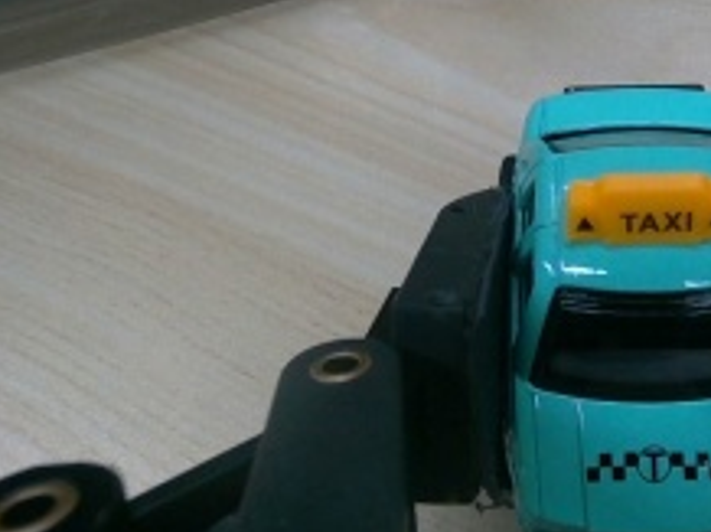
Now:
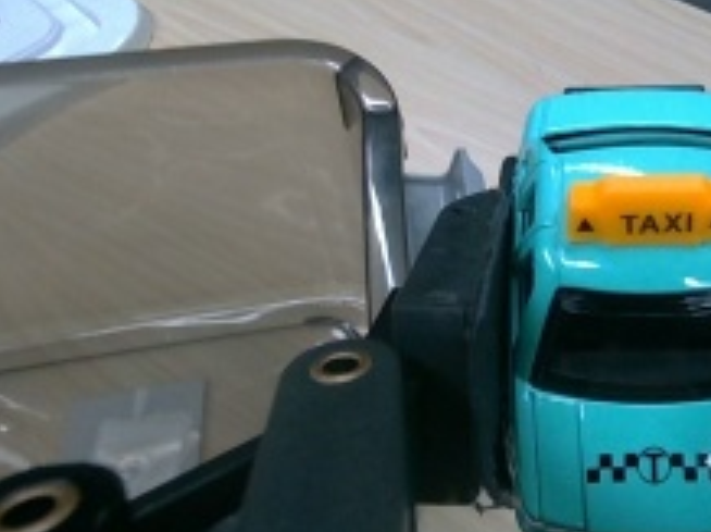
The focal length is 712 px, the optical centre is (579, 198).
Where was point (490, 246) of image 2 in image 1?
on the gripper
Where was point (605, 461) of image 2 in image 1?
moved
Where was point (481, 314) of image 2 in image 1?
on the gripper
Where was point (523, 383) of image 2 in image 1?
moved
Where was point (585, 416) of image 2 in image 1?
moved
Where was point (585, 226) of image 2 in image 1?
moved
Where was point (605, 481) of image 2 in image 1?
moved
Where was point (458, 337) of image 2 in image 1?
on the gripper
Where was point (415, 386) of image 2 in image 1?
on the gripper
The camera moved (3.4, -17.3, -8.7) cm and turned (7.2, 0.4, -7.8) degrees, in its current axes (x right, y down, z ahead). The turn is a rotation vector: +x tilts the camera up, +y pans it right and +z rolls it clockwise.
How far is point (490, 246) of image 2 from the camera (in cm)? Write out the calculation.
Same point in image 1: it moves with the camera, so can't triangulate
Depth ≈ 8.5 cm
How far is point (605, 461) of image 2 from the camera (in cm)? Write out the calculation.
Same point in image 1: it moved, so can't triangulate
Depth ≈ 8.1 cm
